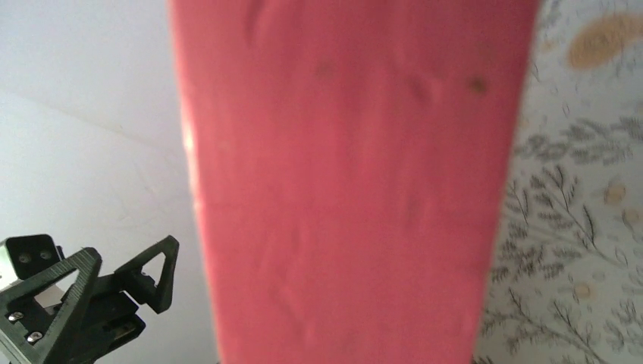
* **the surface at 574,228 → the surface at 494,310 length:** 8.6 cm.
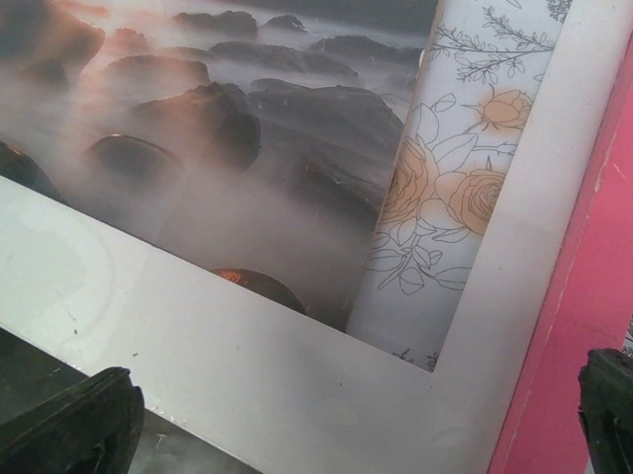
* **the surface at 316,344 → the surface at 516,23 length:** 15.4 cm.
